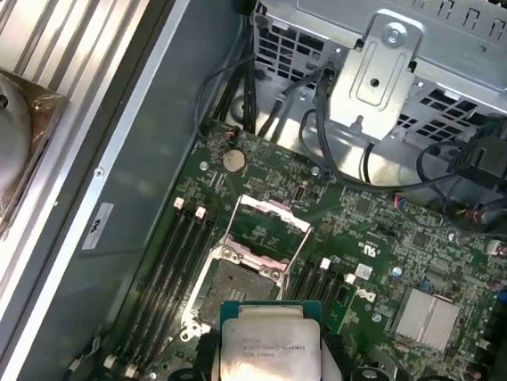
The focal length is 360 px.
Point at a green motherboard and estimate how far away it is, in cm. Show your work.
Location: (388, 267)
Edge pixels: (152, 239), (465, 371)
Span in pixels = sqrt((465 - 152)^2 + (371 - 239)^2) = 340 px
Physical span ≈ 29.9 cm
Depth = focal length * physical span / span in pixels = 360 * 29.9 / 340 = 31.7 cm
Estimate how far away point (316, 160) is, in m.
0.313
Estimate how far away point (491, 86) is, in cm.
24.0
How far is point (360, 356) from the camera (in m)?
0.304
